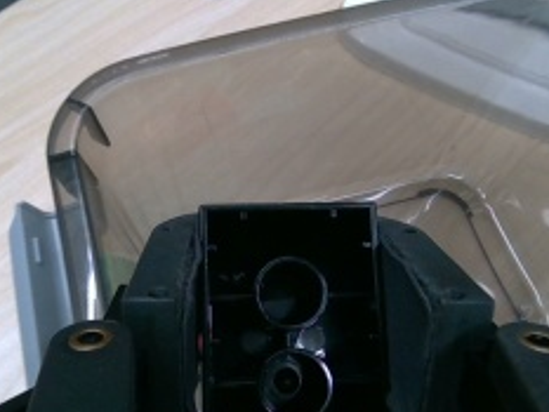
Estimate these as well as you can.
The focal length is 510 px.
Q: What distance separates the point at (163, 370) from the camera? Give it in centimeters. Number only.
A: 7.5
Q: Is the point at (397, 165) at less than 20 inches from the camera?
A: yep
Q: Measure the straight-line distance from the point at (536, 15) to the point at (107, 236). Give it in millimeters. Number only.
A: 198
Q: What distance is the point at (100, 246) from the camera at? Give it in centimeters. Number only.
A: 16.4
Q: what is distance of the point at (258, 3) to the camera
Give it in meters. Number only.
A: 0.385
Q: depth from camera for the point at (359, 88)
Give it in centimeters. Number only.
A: 23.8
